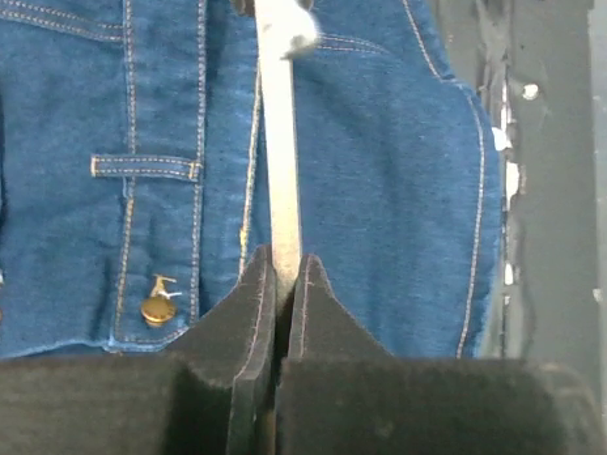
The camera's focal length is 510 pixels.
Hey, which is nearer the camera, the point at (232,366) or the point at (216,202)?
Looking at the point at (232,366) and the point at (216,202), what sits nearer the lens is the point at (232,366).

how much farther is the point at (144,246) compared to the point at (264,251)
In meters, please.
How much farther the point at (144,246) is than the point at (264,251) from the camera: 0.130 m.

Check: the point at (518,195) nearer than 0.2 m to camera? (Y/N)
N

